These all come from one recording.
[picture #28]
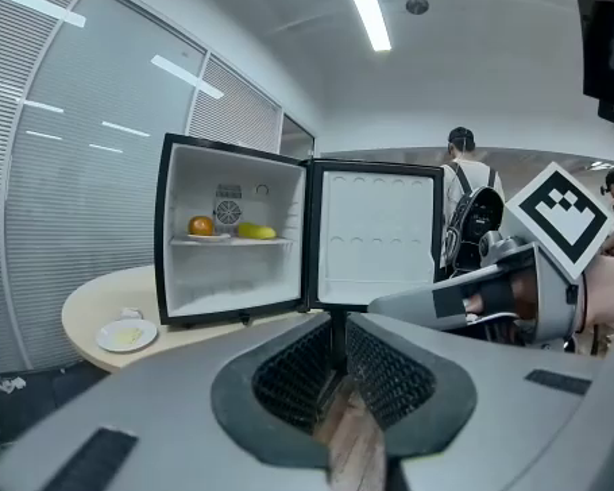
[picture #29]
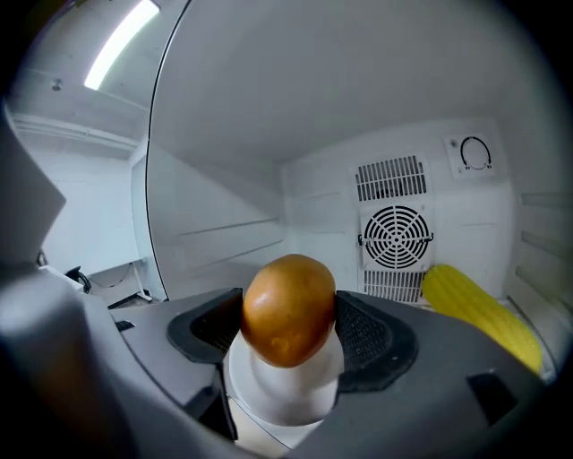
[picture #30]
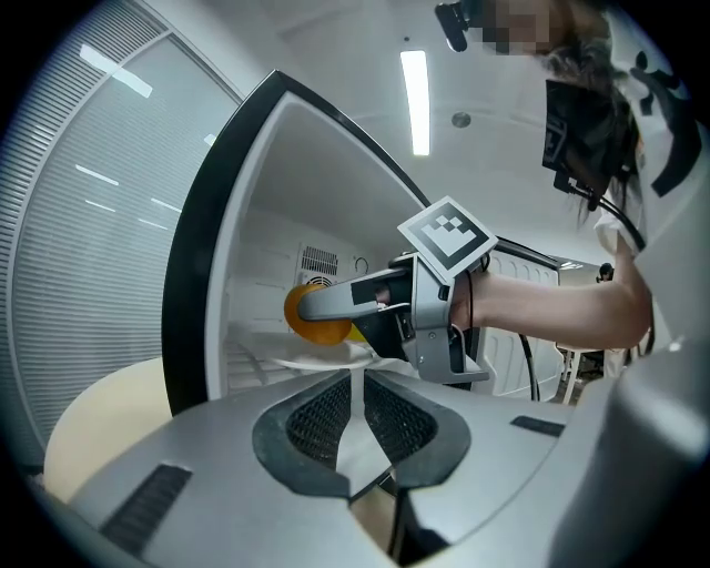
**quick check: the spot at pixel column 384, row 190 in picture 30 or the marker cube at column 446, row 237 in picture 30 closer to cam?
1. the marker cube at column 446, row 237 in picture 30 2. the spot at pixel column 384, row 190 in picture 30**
1.

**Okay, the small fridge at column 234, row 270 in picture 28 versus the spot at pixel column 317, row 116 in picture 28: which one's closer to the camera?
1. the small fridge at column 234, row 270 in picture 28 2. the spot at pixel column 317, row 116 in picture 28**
1.

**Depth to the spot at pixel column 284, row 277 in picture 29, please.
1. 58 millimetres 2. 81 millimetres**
2.

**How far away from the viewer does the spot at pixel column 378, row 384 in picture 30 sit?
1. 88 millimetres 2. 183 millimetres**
1.

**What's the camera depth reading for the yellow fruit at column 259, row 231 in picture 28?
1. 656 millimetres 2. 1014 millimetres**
1.

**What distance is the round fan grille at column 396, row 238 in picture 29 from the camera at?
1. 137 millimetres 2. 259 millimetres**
1.

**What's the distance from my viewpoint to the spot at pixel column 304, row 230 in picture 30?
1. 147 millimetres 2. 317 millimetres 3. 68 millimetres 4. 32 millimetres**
2.

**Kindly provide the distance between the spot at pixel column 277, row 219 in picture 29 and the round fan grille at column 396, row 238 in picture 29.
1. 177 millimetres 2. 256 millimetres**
1.

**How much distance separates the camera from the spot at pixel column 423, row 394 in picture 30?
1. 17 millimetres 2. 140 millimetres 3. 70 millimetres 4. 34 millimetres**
3.

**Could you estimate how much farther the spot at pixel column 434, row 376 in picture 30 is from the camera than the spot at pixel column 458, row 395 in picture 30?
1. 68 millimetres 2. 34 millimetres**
1.

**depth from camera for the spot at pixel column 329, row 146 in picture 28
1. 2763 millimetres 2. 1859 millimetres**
1.

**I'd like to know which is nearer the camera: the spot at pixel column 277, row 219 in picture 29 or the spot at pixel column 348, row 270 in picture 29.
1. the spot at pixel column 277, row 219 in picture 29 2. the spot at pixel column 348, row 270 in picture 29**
2.

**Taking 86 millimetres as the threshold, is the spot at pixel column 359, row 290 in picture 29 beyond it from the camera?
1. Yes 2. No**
1.

